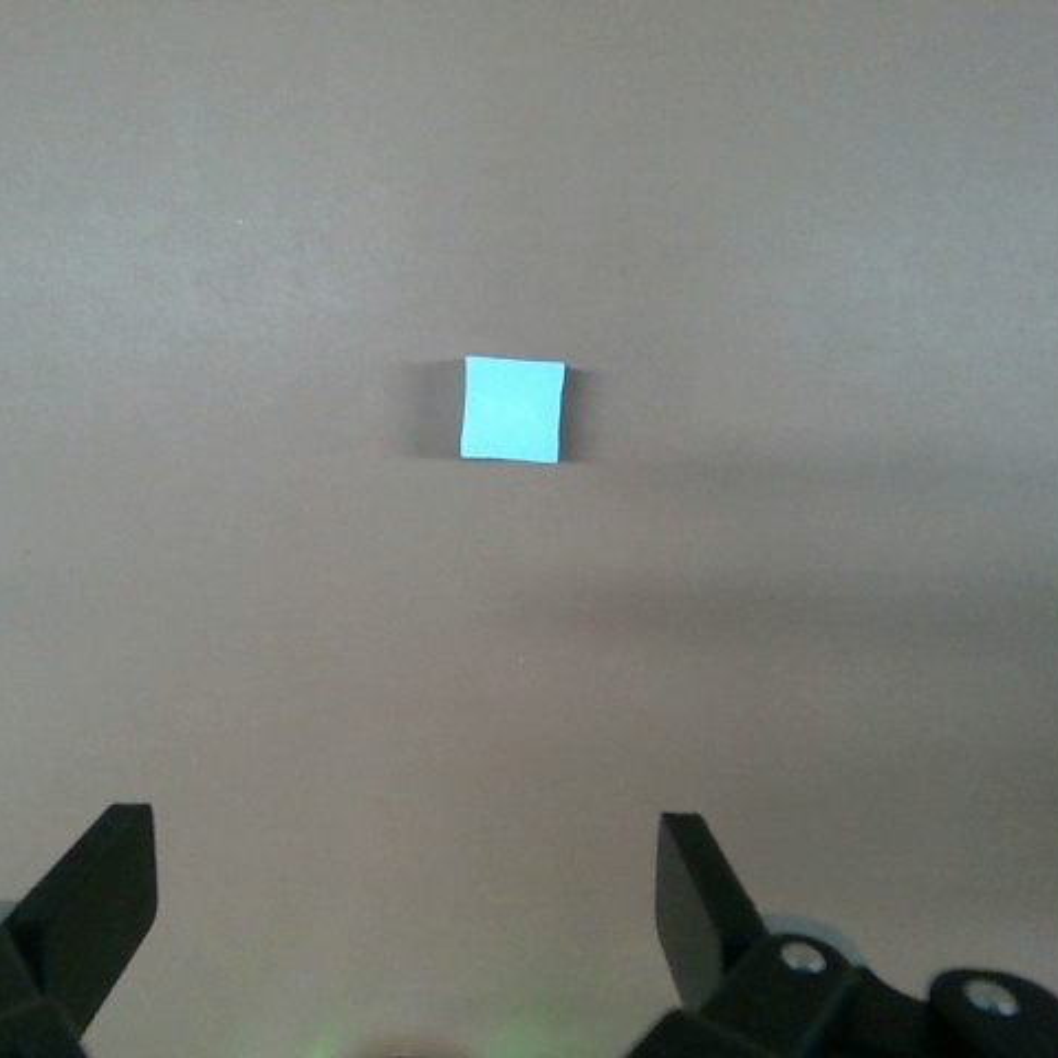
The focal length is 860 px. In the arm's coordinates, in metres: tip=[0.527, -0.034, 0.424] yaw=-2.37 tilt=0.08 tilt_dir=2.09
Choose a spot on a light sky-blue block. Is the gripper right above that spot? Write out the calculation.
Light sky-blue block: at (510, 395)
Spot straight below the gripper: (458, 524)
Error right in the image: about 0.034 m
Error up in the image: about 0.087 m
Image right, in the arm's axes = (cos(yaw), sin(yaw)) = (cos(-2.37), sin(-2.37)) = (-0.717, -0.697)
Image up, in the arm's axes = (-sin(yaw), cos(yaw)) = (0.697, -0.717)
Move = error right * image right + error up * image up = 0.034 * (-0.717, -0.697) + 0.087 * (0.697, -0.717) = (0.036, -0.086) m
Target = tip + move = (0.527, -0.034) + (0.036, -0.086) = (0.563, -0.120) m
Distance to move = sqrt(0.036^2 + (-0.086)^2) = 0.093 m
Lined up (within 0.02 m)? 0.093 >= 0.02, so no
